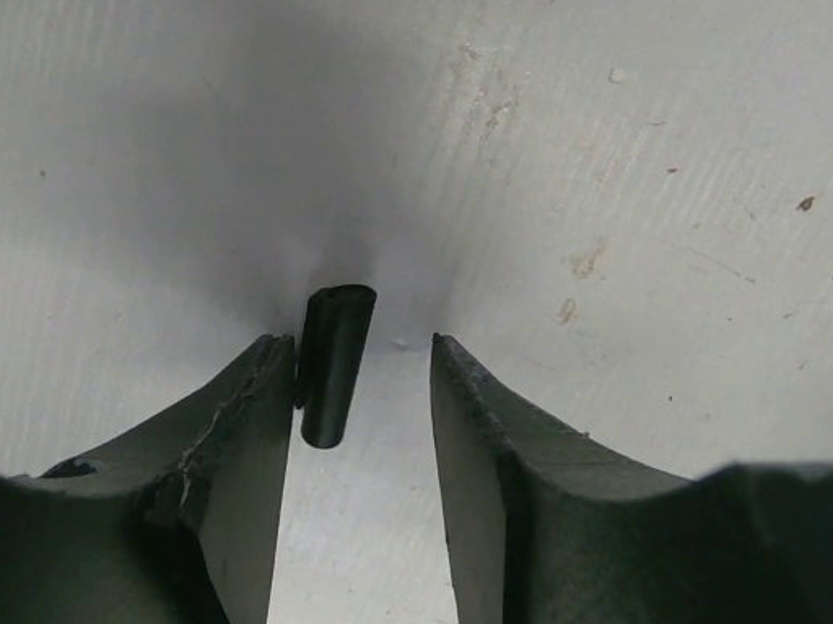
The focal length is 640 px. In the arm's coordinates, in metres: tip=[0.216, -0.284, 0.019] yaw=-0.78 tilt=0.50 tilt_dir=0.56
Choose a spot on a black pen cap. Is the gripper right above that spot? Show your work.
Black pen cap: at (335, 364)
Where the gripper would land: (360, 350)
Gap right in the image ≈ -0.006 m
Gap up in the image ≈ -0.001 m
Image right, in the arm's axes = (cos(yaw), sin(yaw)) = (cos(-0.78), sin(-0.78)) = (0.711, -0.703)
Image up, in the arm's axes = (-sin(yaw), cos(yaw)) = (0.703, 0.711)
Move = gap right × image right + gap up × image up = -0.006 × (0.711, -0.703) + (-0.001) × (0.703, 0.711) = (-0.005, 0.004) m
New position = tip + move = (0.216, -0.284) + (-0.005, 0.004) = (0.211, -0.280) m
Length of the move = √((-0.005)² + 0.004²) = 0.006 m
Lined up (within 0.02 m)? 0.006 < 0.02, so yes
